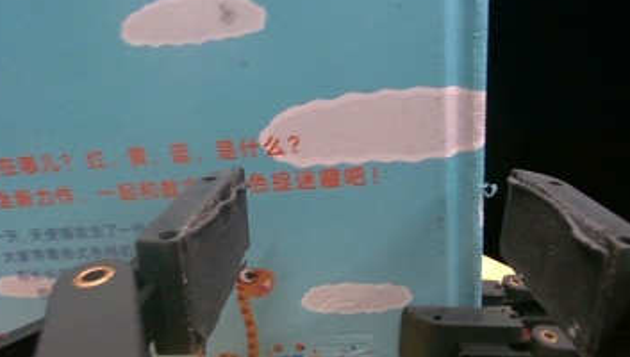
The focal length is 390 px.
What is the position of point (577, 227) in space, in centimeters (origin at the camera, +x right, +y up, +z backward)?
(5.1, -1.0, -7.2)

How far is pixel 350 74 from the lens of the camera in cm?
11.6

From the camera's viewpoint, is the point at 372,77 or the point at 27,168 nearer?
the point at 372,77

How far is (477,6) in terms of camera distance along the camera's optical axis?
0.352ft

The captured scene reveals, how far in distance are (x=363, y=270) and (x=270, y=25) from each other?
86 mm

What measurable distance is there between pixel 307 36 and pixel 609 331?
10.1cm

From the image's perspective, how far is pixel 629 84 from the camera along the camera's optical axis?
2.134 ft

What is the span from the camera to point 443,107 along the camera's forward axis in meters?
0.115

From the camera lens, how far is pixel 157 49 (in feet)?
0.402

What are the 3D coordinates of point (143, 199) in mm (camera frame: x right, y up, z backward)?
(-60, -7, -138)

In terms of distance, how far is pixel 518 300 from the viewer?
0.148 meters

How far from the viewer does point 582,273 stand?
0.069 m

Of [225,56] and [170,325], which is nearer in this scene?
[170,325]

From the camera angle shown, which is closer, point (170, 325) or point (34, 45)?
point (170, 325)

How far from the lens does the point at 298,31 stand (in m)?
0.115

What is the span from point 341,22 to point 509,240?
7.6 cm

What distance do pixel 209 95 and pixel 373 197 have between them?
62 mm

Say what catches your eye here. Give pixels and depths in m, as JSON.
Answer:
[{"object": "held book", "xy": [316, 136], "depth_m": 0.123}]
